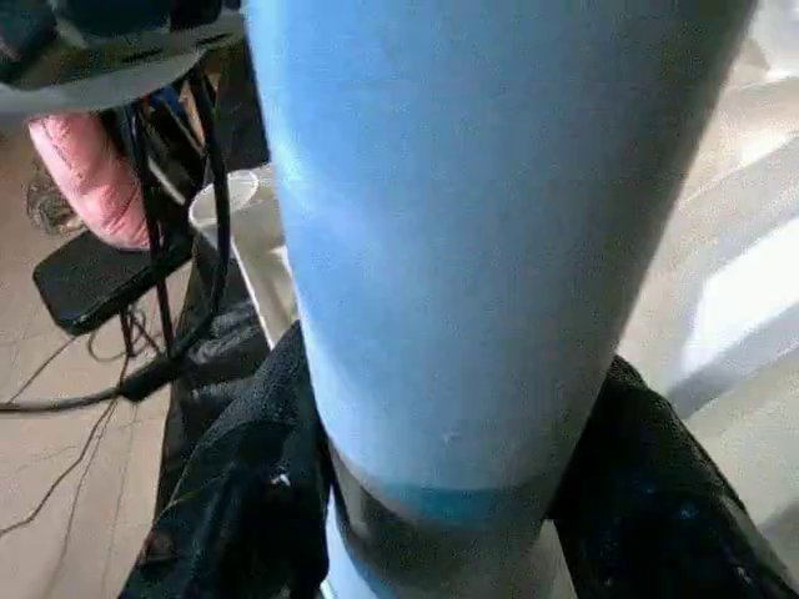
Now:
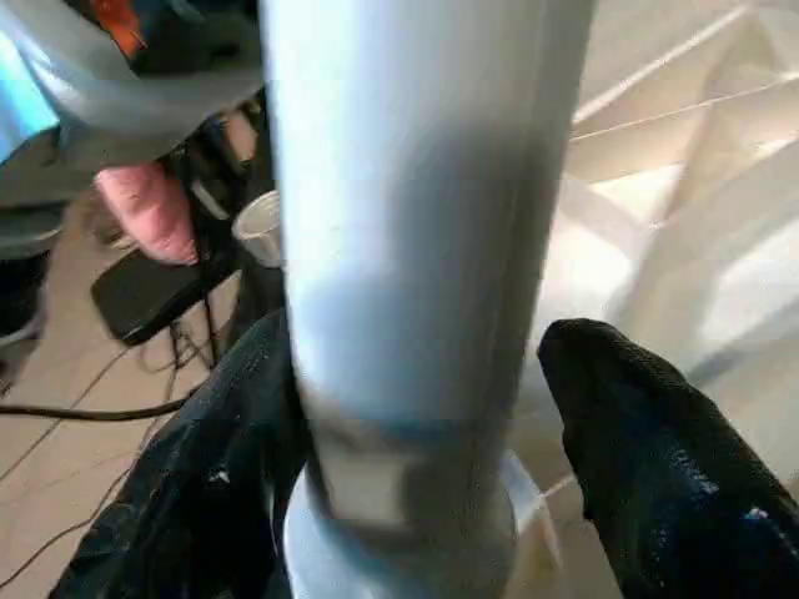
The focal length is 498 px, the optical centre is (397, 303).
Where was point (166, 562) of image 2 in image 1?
on the gripper
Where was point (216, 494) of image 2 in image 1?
on the gripper
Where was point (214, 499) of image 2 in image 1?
on the gripper
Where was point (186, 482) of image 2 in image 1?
on the gripper
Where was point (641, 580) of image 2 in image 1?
on the gripper
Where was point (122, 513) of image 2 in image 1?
on the gripper
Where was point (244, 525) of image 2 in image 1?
on the gripper
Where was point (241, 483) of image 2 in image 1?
on the gripper
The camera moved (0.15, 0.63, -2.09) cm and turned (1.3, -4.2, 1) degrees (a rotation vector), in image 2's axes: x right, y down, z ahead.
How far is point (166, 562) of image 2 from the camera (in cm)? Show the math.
In image 1: it moves with the camera, so can't triangulate
Estimated depth ≈ 5.7 cm
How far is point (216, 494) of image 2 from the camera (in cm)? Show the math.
In image 1: it moves with the camera, so can't triangulate
Estimated depth ≈ 6.1 cm
